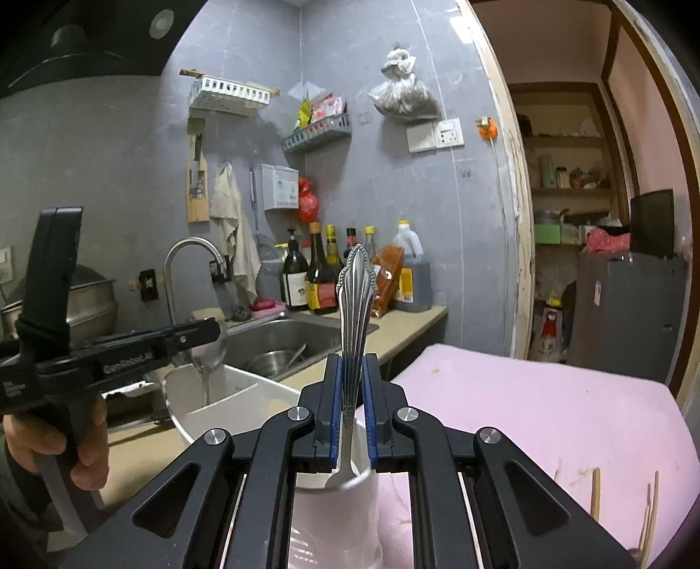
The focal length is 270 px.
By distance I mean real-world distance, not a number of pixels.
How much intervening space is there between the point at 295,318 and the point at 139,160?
2.209ft

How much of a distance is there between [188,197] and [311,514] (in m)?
0.808

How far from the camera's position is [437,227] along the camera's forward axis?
72.7cm

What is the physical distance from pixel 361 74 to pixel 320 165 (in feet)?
1.315

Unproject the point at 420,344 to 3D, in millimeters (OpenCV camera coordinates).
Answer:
(234, 168, 829)

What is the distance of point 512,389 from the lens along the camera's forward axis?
296mm

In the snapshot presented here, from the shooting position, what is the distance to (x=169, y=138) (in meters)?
0.568

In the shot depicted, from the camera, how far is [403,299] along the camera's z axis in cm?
72.9

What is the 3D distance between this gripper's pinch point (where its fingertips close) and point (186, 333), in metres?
0.117

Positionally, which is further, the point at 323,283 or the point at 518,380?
the point at 323,283

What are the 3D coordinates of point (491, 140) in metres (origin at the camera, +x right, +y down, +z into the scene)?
(0.386, -0.406, 0.562)

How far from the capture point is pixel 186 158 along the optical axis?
62.5 cm

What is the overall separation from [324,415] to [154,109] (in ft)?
3.008

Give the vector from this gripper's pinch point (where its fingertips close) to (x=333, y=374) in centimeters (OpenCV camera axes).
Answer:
(-0.6, -0.5, -2.7)

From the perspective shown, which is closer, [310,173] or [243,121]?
[243,121]

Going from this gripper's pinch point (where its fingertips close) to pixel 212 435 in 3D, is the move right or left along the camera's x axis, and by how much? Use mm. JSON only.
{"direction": "left", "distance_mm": 40}

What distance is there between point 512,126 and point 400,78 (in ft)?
1.159

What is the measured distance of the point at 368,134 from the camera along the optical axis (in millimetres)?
793

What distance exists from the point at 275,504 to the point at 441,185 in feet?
2.580

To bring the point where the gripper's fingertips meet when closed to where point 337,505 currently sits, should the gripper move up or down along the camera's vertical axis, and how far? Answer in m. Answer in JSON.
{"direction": "down", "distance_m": 0.046}

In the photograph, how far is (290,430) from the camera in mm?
69

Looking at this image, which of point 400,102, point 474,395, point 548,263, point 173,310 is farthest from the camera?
point 548,263

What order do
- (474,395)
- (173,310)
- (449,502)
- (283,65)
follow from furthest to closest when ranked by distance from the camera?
(283,65)
(173,310)
(474,395)
(449,502)

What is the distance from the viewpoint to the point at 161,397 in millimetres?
326

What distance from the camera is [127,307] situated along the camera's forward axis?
0.537 m

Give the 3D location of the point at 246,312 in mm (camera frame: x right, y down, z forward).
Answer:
(-308, 62, 787)

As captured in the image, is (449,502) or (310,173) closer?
(449,502)
